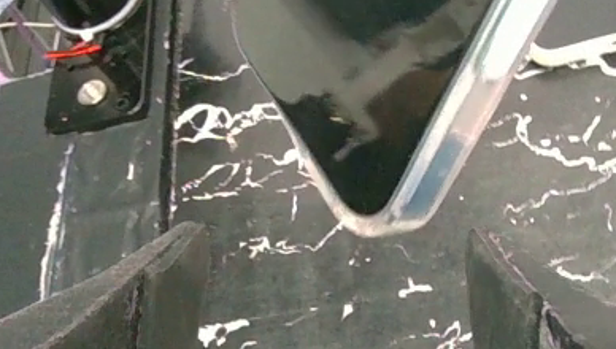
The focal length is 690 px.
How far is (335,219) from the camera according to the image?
37.2 centimetres

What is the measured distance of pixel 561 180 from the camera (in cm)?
34.4

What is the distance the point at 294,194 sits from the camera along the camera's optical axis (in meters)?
0.386

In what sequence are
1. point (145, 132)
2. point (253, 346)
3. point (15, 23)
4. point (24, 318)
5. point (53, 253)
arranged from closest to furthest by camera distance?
1. point (24, 318)
2. point (253, 346)
3. point (53, 253)
4. point (145, 132)
5. point (15, 23)

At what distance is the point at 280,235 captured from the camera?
376 mm

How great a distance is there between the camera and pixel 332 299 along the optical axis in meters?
0.349

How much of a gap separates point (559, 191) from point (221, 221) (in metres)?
0.183

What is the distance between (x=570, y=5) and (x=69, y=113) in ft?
1.054

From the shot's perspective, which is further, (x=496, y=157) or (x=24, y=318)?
(x=496, y=157)

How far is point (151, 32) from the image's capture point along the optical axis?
0.476 metres

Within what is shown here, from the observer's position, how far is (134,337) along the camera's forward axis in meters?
0.105

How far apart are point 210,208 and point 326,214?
6.9 cm

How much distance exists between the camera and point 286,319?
0.351 meters

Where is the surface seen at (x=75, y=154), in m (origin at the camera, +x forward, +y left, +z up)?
(0.447, 0.145, 0.013)

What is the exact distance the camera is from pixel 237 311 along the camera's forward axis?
0.362 meters

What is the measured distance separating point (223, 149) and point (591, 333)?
1.136ft

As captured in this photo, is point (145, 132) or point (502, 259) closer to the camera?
point (502, 259)

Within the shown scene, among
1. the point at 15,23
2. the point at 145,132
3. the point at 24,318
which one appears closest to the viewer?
the point at 24,318

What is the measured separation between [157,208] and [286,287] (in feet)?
0.323

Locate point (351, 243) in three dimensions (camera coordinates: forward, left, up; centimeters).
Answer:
(36.2, -2.4, -3.6)

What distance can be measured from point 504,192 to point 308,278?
0.361ft

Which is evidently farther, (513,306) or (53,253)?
(53,253)

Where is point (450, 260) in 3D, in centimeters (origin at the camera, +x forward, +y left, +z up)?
(34.0, -7.1, -4.3)
